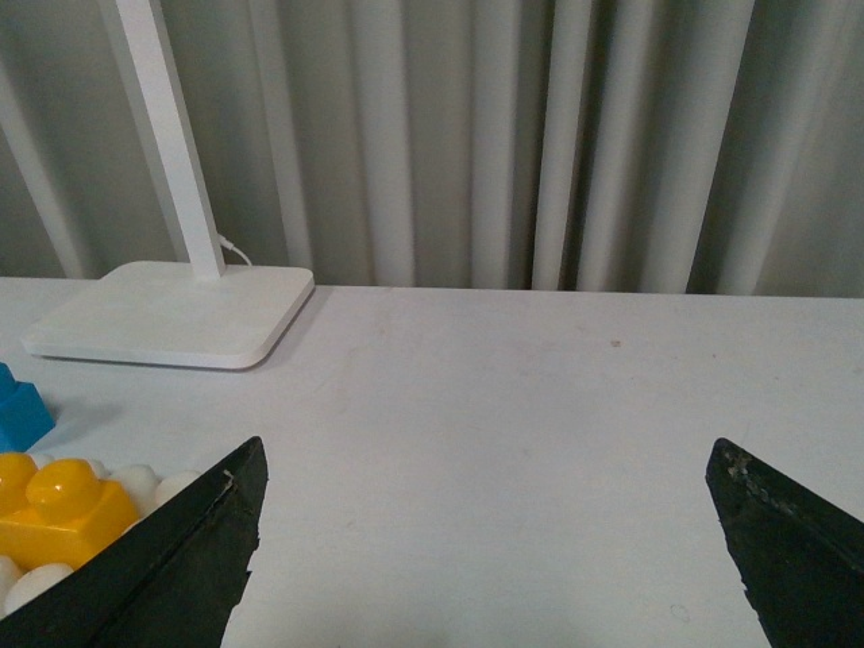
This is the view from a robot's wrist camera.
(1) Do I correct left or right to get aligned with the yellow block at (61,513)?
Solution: left
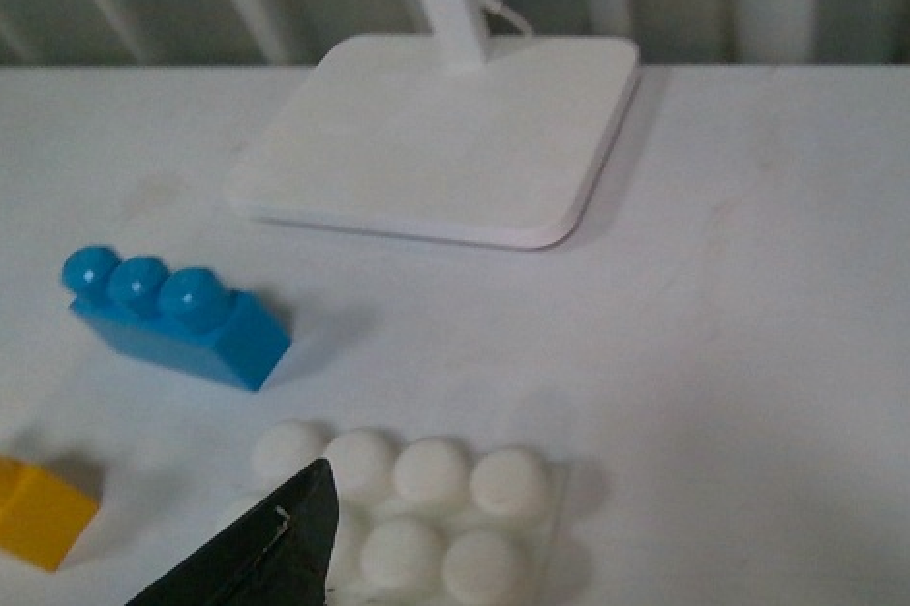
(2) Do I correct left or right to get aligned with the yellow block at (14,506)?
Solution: left
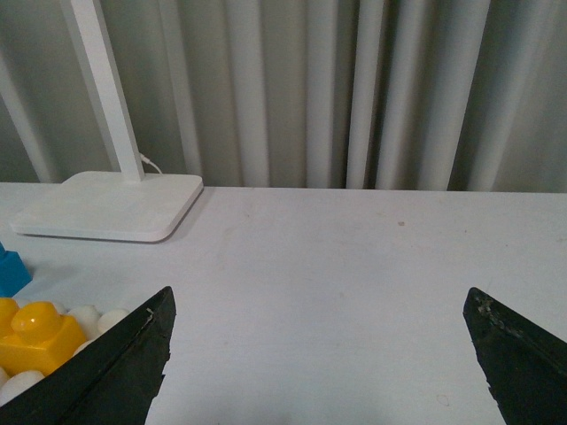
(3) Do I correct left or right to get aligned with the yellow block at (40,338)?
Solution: left
